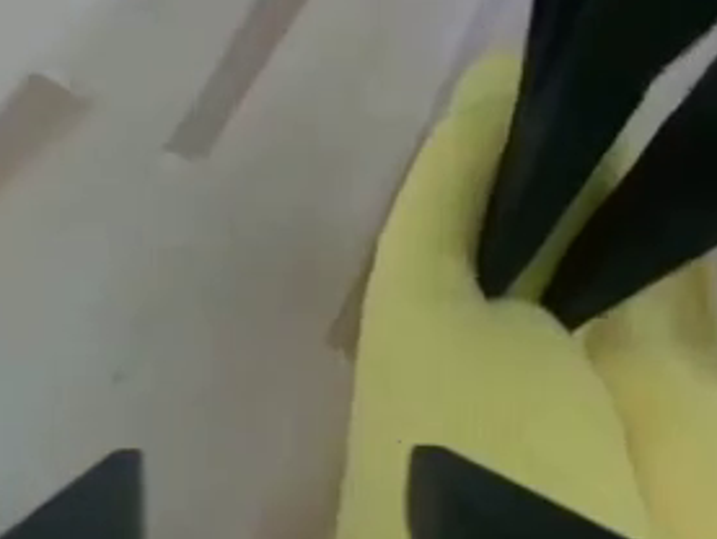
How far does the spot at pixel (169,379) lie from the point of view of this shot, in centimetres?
Approximately 16.5 cm

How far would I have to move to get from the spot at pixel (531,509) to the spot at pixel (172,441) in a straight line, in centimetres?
Approximately 8.9 cm

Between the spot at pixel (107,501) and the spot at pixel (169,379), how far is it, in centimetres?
Approximately 8.5 cm

